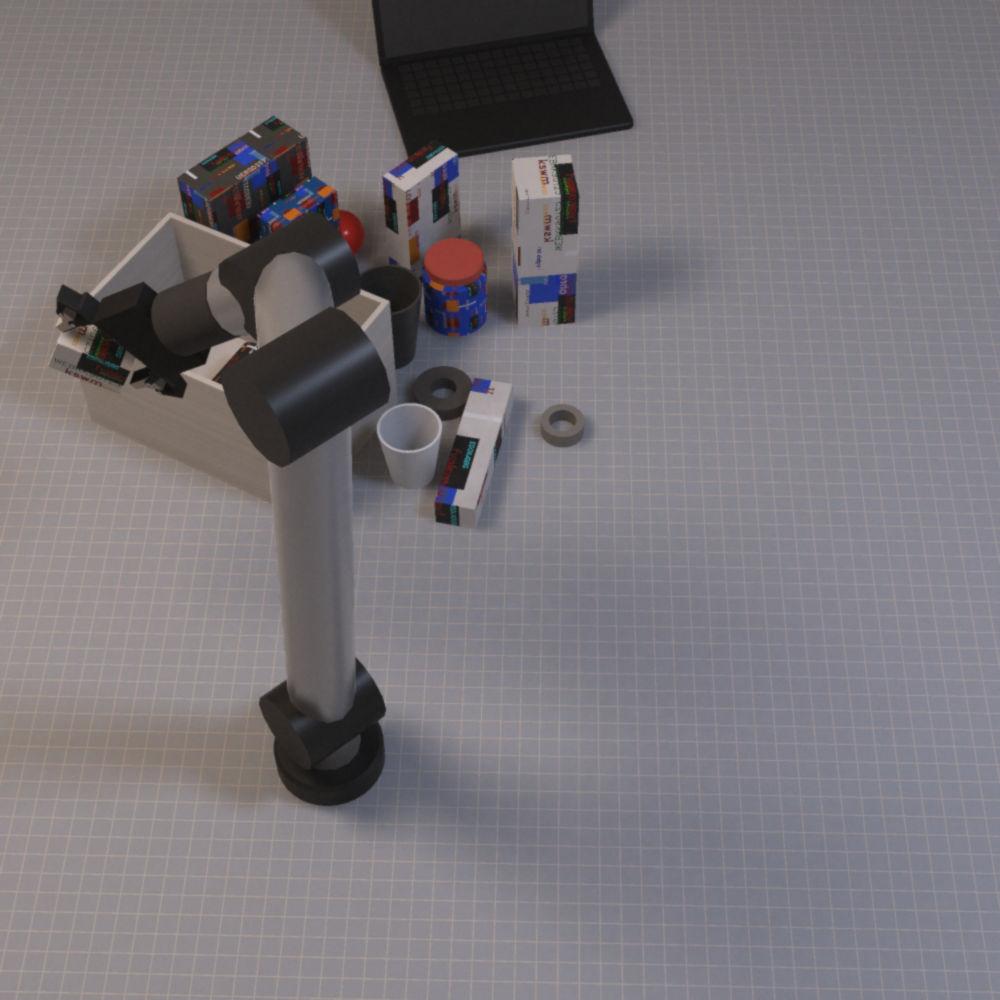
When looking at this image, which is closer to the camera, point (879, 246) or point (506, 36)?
point (879, 246)

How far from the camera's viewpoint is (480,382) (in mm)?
2076

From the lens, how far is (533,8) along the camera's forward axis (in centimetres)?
248.5

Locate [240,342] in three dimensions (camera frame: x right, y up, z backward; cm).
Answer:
(-31.6, 19.2, -216.6)

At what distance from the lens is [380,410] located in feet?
6.795

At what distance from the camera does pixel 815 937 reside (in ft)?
5.530

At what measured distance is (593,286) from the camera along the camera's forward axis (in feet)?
7.300

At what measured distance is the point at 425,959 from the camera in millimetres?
1675

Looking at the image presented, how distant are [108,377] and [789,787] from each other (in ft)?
2.567

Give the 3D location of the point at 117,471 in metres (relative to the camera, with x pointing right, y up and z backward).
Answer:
(-0.440, 0.033, -2.046)

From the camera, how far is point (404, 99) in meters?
2.434

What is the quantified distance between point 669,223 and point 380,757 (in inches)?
34.38

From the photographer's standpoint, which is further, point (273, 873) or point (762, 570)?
point (762, 570)

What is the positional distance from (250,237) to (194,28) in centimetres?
59.5

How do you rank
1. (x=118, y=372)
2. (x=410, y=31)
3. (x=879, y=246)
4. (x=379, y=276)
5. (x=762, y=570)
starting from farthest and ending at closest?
(x=410, y=31) > (x=879, y=246) > (x=379, y=276) > (x=762, y=570) > (x=118, y=372)

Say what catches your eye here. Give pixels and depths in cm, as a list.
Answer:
- jar (455, 287): 210.6 cm

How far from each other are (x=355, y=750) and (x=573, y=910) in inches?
10.46

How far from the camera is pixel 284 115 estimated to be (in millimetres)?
2433
